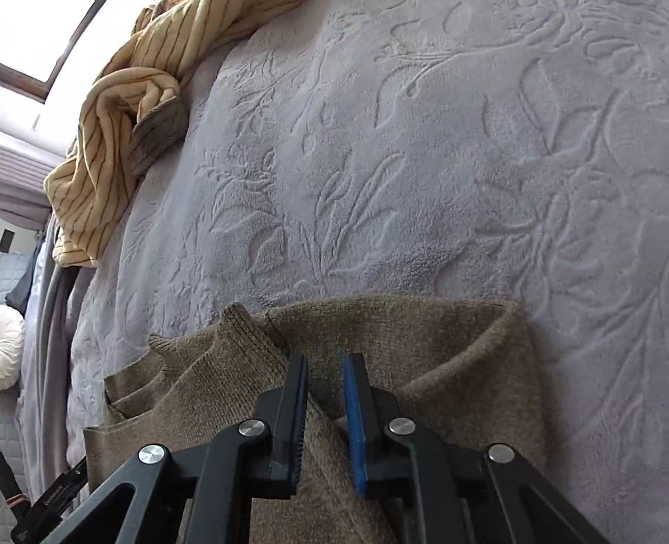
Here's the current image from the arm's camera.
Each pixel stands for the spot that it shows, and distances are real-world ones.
Euclidean point (434, 26)–point (289, 51): 14 cm.
point (289, 51) camera distance: 24 cm.
distance camera to point (414, 133): 15 cm.
estimated depth of point (131, 412): 24 cm.
